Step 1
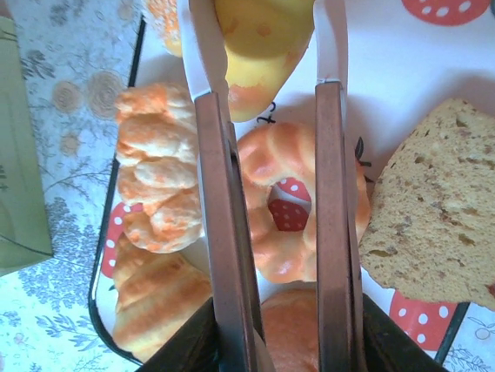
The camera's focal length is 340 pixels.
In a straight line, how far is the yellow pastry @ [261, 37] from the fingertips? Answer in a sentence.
The distance separating the yellow pastry @ [261, 37] from the fingertips is 9.6 centimeters.

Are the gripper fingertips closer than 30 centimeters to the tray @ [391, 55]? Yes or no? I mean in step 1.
Yes.

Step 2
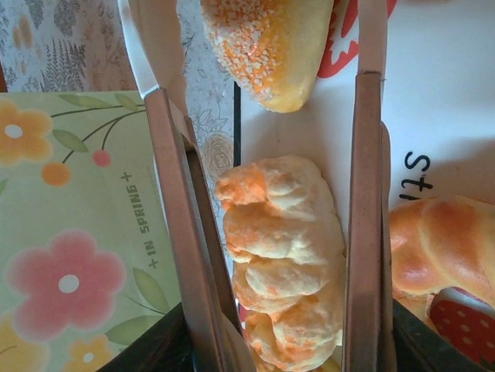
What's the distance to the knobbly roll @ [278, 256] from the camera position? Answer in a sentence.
The knobbly roll @ [278, 256] sits 16.0 centimeters from the camera.

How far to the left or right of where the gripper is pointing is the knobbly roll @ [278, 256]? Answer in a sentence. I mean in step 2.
Centering the tool tip on the knobbly roll @ [278, 256] calls for a sideways translation of 0.3 centimeters left.

